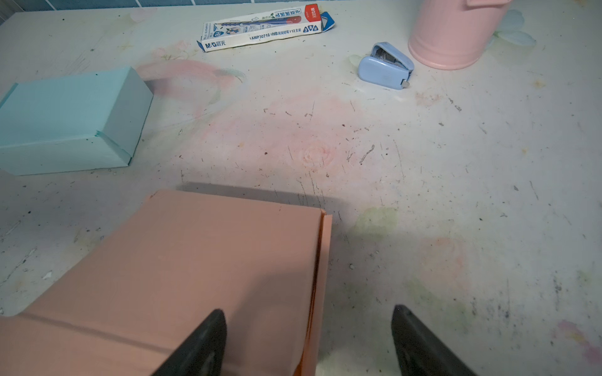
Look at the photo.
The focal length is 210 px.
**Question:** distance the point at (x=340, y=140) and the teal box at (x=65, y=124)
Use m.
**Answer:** 0.297 m

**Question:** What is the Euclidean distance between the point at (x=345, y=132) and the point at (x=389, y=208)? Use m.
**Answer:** 0.097 m

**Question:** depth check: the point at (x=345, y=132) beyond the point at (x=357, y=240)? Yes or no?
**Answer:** yes

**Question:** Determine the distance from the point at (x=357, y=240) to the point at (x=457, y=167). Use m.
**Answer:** 0.127 m

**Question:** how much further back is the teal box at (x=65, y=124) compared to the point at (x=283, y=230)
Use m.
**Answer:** 0.079 m

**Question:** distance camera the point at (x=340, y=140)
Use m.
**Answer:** 0.241 m

